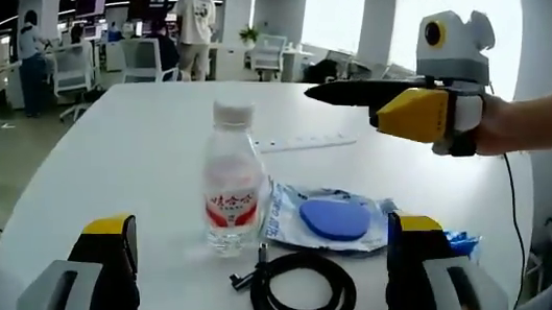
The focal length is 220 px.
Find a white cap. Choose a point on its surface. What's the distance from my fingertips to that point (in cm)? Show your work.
Where the fingertips would meet: at (251, 209), depth ≈ 12.4 cm
White cap: at (228, 114), depth ≈ 16.0 cm
Ahead = object depth - fingertip depth = 16.0 - 12.4 = 3.6 cm
Right of the fingertips ≈ -1.7 cm
Down from the fingertips ≈ -5.7 cm
Straight-line distance = √(ahead² + right² + down²) = √(3.6² + (-1.7)² + (-5.7)²) = 7.0 cm
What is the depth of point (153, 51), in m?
1.836
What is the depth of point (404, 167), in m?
0.432
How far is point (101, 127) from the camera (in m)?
0.459
